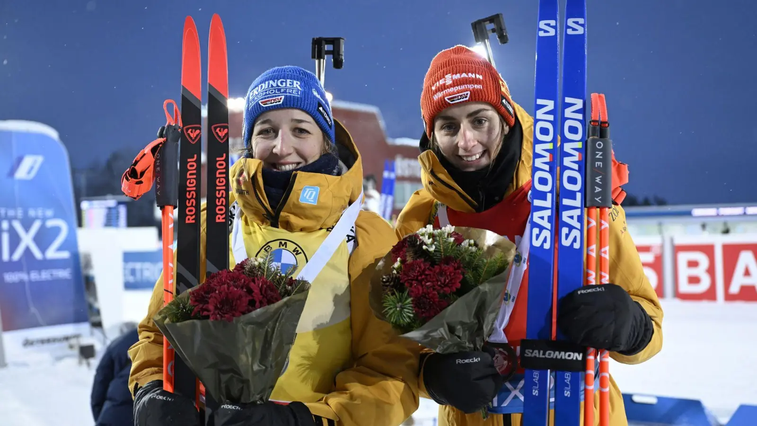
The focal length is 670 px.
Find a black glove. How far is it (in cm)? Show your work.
Location: (605, 319)
Endpoints: (558, 305), (652, 333)
Size in pixels = √((652 − 558)² + (333 − 305)²) = 98 px
Real size ≈ 18.7 cm
Distance = focal length × real size / size in pixels = 670 × 18.7 / 98 = 127.8 cm
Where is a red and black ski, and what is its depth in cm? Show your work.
Location: (219, 160)
Endpoints: (206, 421), (219, 17)
Size in pixels = √((219 − 206)² + (421 − 17)²) = 404 px
Real size ≈ 88.0 cm
Distance = focal length × real size / size in pixels = 670 × 88.0 / 404 = 145.9 cm
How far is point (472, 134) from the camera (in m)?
1.52
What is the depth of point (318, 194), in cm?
138.5
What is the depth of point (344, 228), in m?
1.44
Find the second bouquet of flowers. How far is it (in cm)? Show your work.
Location: (237, 328)
Endpoints: (196, 375), (293, 268)
Size in pixels = √((293 − 196)² + (375 − 268)²) = 144 px
Real size ≈ 24.4 cm
Distance = focal length × real size / size in pixels = 670 × 24.4 / 144 = 113.5 cm
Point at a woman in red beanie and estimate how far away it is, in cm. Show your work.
Location: (502, 206)
Endpoints: (441, 51), (596, 418)
Size in pixels = √((596 − 441)² + (418 − 51)²) = 398 px
Real size ≈ 90.2 cm
Distance = focal length × real size / size in pixels = 670 × 90.2 / 398 = 151.8 cm
